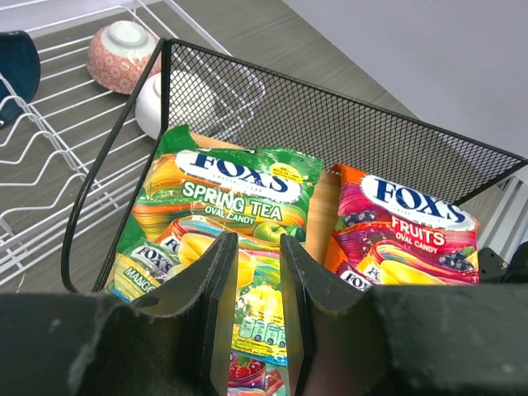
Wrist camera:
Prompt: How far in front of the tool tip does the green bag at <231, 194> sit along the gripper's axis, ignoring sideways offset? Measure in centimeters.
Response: ~7.0 centimeters.

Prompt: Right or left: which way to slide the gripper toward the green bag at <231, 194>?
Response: Left.

